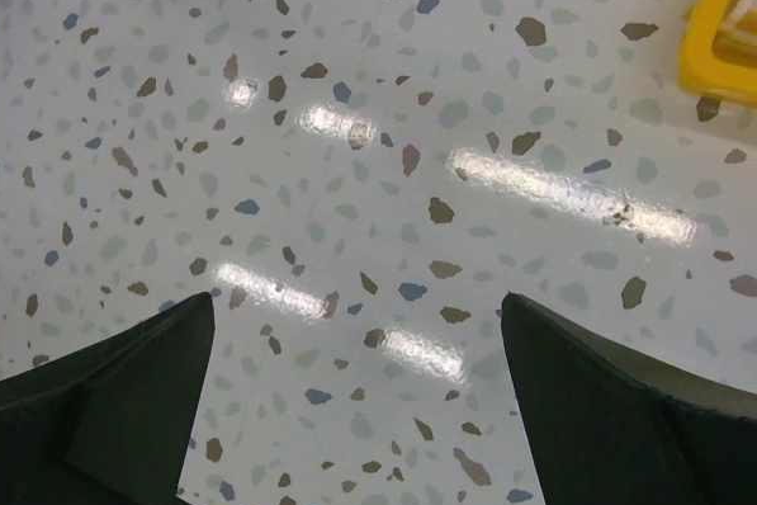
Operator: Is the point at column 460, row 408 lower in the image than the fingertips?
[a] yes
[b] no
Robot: [a] yes
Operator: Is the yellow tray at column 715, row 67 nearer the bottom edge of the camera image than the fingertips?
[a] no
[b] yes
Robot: [a] no
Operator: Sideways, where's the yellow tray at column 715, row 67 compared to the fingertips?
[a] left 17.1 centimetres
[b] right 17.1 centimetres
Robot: [b] right 17.1 centimetres
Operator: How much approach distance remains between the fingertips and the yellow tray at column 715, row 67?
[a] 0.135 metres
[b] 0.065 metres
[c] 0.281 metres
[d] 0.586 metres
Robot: [a] 0.135 metres
